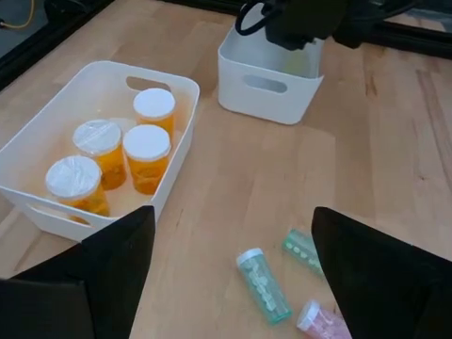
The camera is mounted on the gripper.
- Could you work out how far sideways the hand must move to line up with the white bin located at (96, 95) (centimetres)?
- I'd say 14.4 centimetres to the left.
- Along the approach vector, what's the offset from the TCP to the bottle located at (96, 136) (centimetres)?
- Roughly 19.1 centimetres.
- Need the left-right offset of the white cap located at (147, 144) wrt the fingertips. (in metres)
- Probably 0.066 metres to the left.
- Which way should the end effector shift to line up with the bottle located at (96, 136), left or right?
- Going by the photo, left.
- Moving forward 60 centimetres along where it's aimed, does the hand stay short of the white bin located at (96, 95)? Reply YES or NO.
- NO
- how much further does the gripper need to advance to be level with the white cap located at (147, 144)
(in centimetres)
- 18.8 centimetres from the fingertips.
